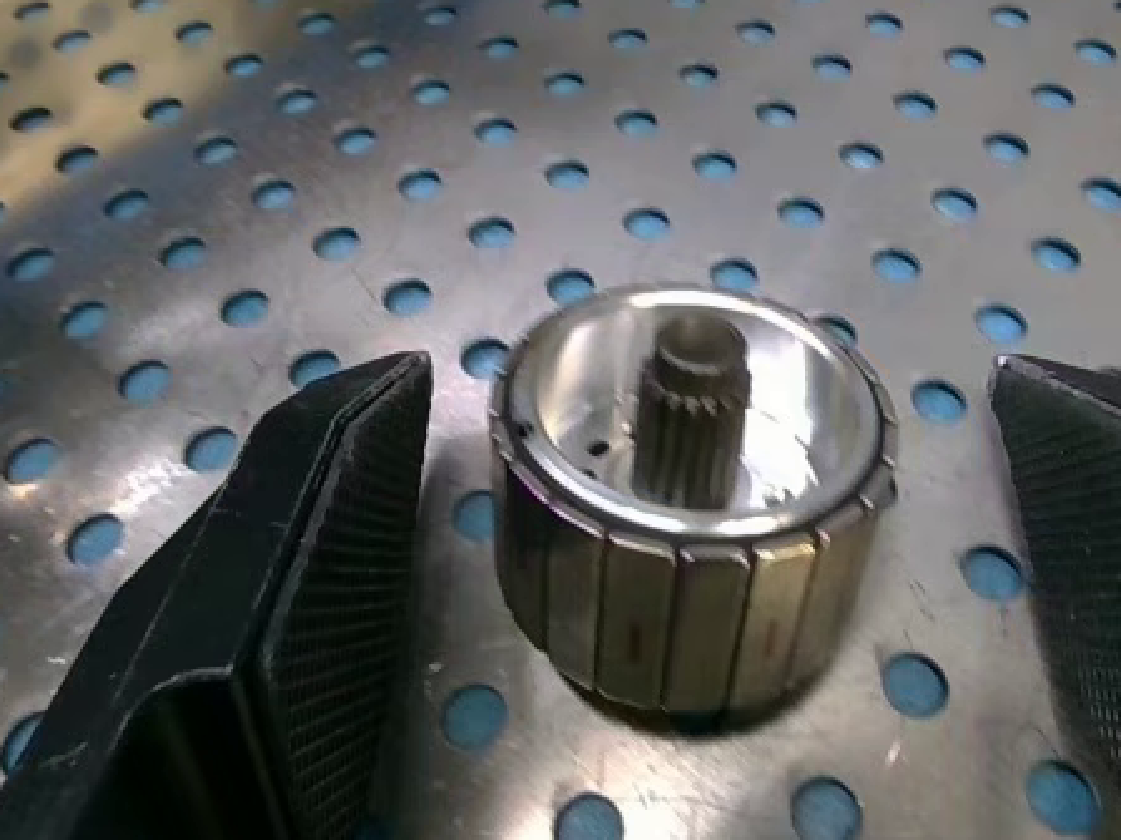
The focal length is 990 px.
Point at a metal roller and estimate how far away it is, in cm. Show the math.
Position in the image: (690, 452)
Opposite edges: (693, 289), (693, 713)
Size in pixels = 713 - 289 = 424 px
Physical size ~ 3.9 cm
Depth = focal length * physical size / size in pixels = 990 * 3.9 / 424 = 9.1 cm
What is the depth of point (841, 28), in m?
0.16
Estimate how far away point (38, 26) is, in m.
0.17
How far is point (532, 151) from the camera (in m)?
0.15
